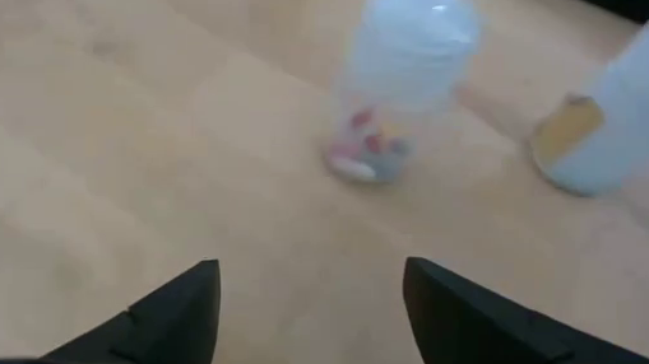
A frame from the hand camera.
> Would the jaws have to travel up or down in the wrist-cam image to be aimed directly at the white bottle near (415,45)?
Looks like up.
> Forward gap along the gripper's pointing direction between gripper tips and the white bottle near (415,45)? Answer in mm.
Around 20 millimeters forward.
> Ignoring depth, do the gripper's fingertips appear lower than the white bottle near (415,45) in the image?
Yes.
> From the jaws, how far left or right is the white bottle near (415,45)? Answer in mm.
26 millimeters right, more or less.
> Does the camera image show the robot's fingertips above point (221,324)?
Yes.
